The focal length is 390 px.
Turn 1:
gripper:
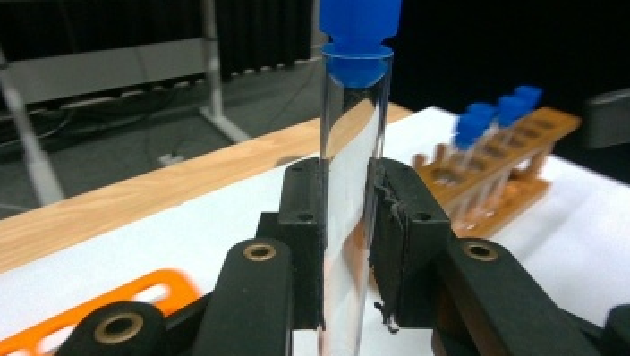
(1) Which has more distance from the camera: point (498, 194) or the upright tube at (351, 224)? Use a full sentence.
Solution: Checking the upright tube at (351, 224) against point (498, 194), the farther from the camera turns out to be point (498, 194).
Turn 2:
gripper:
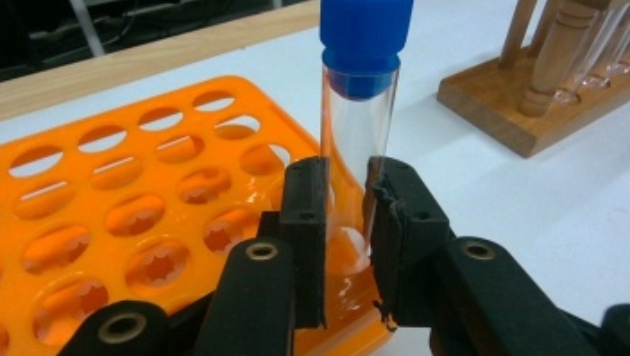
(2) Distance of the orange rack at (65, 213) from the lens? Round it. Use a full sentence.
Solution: In this image, the depth of the orange rack at (65, 213) is roughly 12 centimeters.
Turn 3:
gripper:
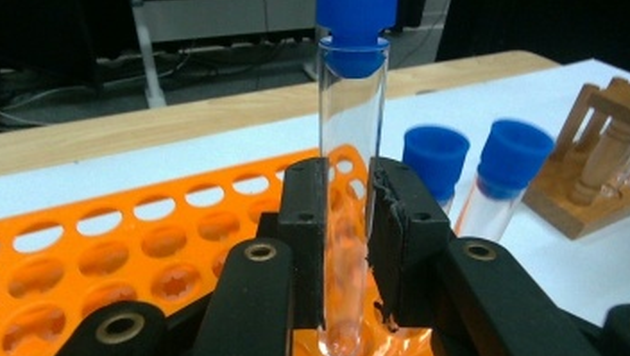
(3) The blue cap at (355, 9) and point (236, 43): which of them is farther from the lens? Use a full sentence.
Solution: Of the blue cap at (355, 9) and point (236, 43), the one with the larger depth is point (236, 43).
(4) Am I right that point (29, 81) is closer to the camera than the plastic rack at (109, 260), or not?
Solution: No.
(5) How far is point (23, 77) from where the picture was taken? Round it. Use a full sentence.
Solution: From the viewpoint of this photo, point (23, 77) is 170 centimeters away.
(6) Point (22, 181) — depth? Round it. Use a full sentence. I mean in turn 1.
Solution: The z-distance from the camera to point (22, 181) is 139 centimeters.
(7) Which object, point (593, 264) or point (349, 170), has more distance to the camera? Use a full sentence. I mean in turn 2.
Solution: Comparing point (593, 264) with point (349, 170), the object at greater depth is point (593, 264).
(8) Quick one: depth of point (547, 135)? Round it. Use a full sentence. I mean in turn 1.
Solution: Point (547, 135) appears at a camera distance of 33 centimeters.
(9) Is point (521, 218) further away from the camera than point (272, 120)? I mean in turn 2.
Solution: Yes.
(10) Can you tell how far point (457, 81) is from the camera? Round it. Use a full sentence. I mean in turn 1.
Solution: From the lens, point (457, 81) is about 113 centimeters away.
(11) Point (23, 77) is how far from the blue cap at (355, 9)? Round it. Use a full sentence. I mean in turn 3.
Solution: The vector from the blue cap at (355, 9) to point (23, 77) has a length of 213 centimeters.
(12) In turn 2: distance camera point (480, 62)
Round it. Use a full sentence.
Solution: The camera is separated from point (480, 62) by 28 centimeters.
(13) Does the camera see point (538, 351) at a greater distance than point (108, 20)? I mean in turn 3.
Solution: No.
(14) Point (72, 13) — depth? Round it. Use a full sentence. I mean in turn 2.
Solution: In camera coordinates, point (72, 13) has a depth of 176 centimeters.
